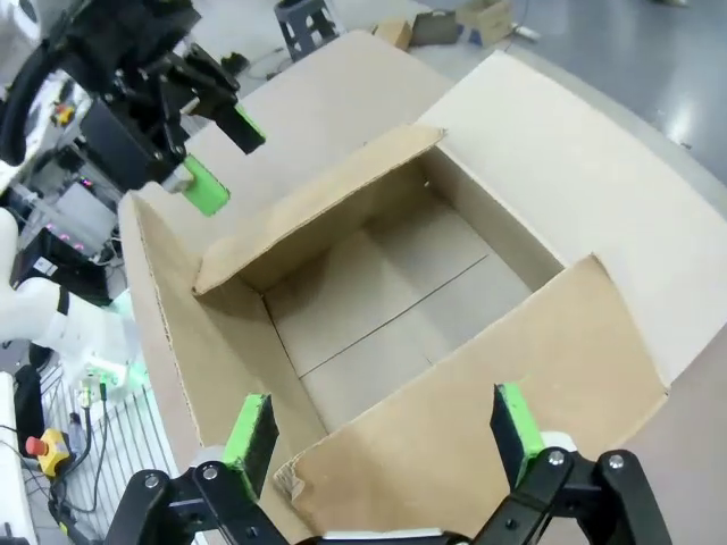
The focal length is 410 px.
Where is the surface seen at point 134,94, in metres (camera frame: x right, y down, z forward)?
(-0.142, -0.117, 0.207)

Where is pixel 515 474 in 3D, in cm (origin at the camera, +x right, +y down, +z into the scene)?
(4.4, 5.6, 10.6)

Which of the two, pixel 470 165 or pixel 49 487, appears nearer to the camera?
pixel 470 165

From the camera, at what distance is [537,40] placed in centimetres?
173.9

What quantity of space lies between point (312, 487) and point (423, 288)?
250 mm

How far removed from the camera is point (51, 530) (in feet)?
1.788

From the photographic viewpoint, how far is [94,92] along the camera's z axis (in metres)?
0.196

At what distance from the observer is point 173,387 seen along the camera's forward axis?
481 mm

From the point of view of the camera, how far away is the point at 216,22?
10.193ft

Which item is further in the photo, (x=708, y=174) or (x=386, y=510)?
(x=708, y=174)

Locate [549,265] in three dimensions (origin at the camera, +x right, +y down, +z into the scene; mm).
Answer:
(150, -15, 311)

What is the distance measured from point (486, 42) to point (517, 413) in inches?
85.84

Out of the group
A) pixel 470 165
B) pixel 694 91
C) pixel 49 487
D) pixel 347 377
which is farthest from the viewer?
pixel 694 91

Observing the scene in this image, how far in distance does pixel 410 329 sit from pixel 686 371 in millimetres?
286

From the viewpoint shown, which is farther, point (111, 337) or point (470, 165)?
point (111, 337)

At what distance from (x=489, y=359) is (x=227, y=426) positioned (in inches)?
6.10

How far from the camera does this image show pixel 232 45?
2.705 metres

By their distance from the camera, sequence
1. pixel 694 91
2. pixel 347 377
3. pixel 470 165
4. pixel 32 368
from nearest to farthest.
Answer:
pixel 470 165, pixel 347 377, pixel 32 368, pixel 694 91

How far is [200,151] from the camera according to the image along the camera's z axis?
2.239 ft

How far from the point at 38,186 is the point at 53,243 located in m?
0.386

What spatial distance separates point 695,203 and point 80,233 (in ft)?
7.889

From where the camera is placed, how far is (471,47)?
6.076 feet

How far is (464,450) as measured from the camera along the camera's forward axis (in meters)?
0.224
